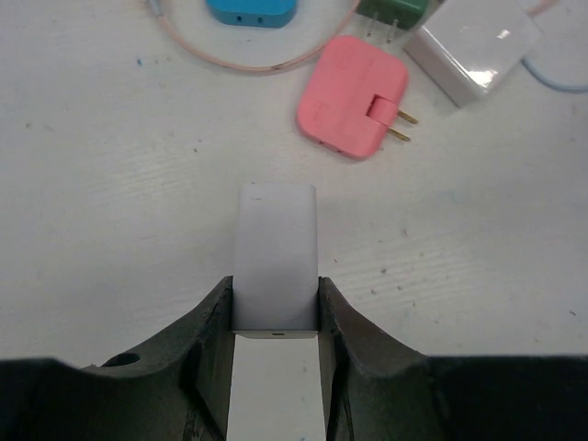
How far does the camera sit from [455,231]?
0.787ft

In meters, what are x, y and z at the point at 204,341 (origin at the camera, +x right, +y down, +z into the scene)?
(-0.023, 0.028, 0.086)

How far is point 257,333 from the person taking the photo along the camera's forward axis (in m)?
0.123

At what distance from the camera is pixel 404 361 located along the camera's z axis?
0.066 m

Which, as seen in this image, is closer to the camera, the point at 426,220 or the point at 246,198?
the point at 246,198

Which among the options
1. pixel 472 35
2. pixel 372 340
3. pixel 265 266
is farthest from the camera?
pixel 472 35

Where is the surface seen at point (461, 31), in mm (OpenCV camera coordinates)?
(93, -110, 203)

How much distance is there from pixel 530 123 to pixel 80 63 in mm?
293

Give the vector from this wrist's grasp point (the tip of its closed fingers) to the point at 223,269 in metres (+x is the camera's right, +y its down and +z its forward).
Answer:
(-0.041, 0.005, 0.082)

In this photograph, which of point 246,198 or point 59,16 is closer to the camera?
point 246,198

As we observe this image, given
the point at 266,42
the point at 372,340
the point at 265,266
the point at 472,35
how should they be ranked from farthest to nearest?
the point at 266,42
the point at 472,35
the point at 265,266
the point at 372,340

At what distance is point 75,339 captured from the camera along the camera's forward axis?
0.225m

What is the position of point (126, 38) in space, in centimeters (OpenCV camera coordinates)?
(-10.7, -11.4, 21.7)

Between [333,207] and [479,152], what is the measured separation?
105 millimetres

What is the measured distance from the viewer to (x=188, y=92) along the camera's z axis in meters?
0.222

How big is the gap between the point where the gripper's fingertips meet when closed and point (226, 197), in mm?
97

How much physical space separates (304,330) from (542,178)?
0.709 ft

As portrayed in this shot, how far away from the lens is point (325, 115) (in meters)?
0.213

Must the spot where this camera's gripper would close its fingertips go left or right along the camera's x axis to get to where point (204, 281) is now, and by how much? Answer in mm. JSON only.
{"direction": "left", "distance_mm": 53}

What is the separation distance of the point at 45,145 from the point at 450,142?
25.7 centimetres

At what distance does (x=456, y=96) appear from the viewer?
22.6cm

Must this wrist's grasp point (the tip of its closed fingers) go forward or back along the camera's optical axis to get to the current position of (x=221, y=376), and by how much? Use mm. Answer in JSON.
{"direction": "back", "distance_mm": 42}

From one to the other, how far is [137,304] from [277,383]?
105 millimetres

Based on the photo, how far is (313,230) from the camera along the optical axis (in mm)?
129

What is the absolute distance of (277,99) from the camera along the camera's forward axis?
226mm

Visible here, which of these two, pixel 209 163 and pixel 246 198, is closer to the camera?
pixel 246 198

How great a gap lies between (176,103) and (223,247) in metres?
0.095
